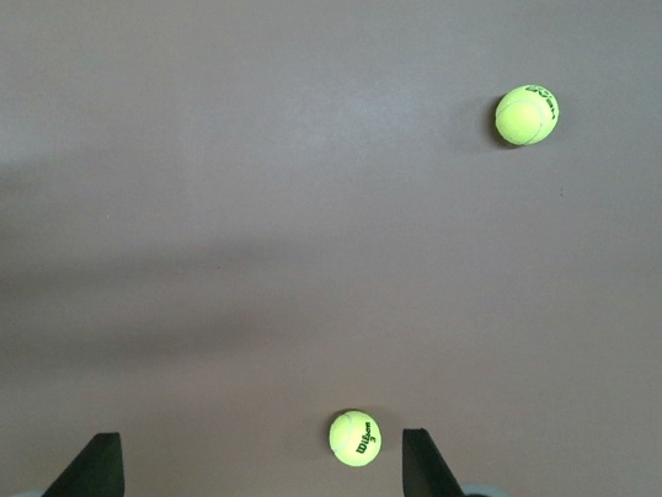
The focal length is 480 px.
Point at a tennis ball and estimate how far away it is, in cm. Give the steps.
Location: (528, 111)
Edge pixels: (527, 85), (527, 144)
Span in the image = 144 - 85 = 59 px
Real span ≈ 6.5 cm
Depth = focal length · real span / span in the image = 480 · 6.5 / 59 = 52.9 cm
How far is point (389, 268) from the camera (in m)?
0.62
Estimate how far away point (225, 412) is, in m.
0.66
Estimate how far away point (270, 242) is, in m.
0.61
